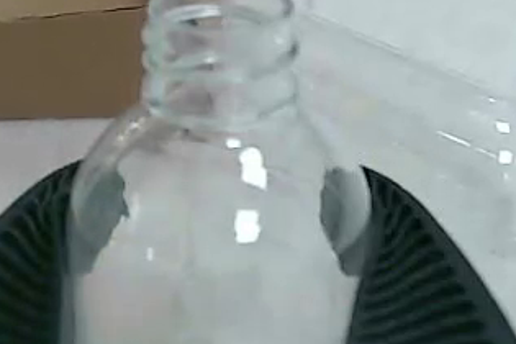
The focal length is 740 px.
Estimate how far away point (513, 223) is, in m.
0.20
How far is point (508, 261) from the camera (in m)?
0.20
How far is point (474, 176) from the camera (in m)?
0.22
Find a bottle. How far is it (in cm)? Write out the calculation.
Location: (241, 277)
Endpoints: (69, 218), (369, 218)
Size in the image = 369 - 69 = 300 px
Real size ~ 4.5 cm
Depth = focal length * real size / size in the image = 740 * 4.5 / 300 = 11.1 cm
